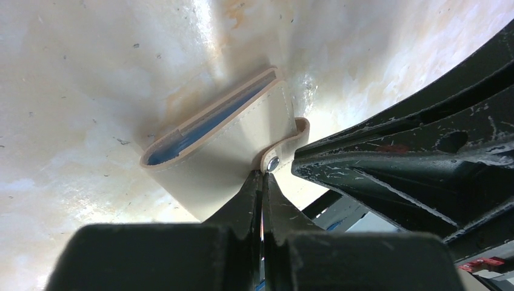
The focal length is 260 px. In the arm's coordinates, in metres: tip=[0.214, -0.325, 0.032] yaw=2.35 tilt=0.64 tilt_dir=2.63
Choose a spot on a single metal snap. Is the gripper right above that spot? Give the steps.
Single metal snap: pixel (273, 162)
Going straight down, the gripper lands at: (242, 159)
Gap right in the image ~ 0.008 m
Gap up in the image ~ 0.009 m
Image right, in the arm's axes = (cos(yaw), sin(yaw)) = (cos(2.35), sin(2.35)) = (-0.703, 0.711)
Image up, in the arm's axes = (-sin(yaw), cos(yaw)) = (-0.711, -0.703)
Move = gap right * image right + gap up * image up = 0.008 * (-0.703, 0.711) + 0.009 * (-0.711, -0.703) = (-0.012, -0.001) m
Goal = tip + move = (0.214, -0.325) + (-0.012, -0.001) = (0.202, -0.326) m
Distance to move = sqrt((-0.012)**2 + (-0.001)**2) = 0.012 m
Lined up (within 0.02 m)? 0.012 < 0.02, so yes
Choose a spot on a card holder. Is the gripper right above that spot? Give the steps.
Card holder: pixel (230, 145)
Going straight down, the gripper lands at: (242, 159)
Gap right in the image ~ -0.016 m
Gap up in the image ~ 0.032 m
Image right, in the arm's axes = (cos(yaw), sin(yaw)) = (cos(2.35), sin(2.35)) = (-0.703, 0.711)
Image up, in the arm's axes = (-sin(yaw), cos(yaw)) = (-0.711, -0.703)
Move = gap right * image right + gap up * image up = -0.016 * (-0.703, 0.711) + 0.032 * (-0.711, -0.703) = (-0.012, -0.034) m
Goal = tip + move = (0.214, -0.325) + (-0.012, -0.034) = (0.202, -0.359) m
Distance to move = sqrt((-0.012)**2 + (-0.034)**2) = 0.036 m
Lined up (within 0.02 m)? 0.036 >= 0.02, so no
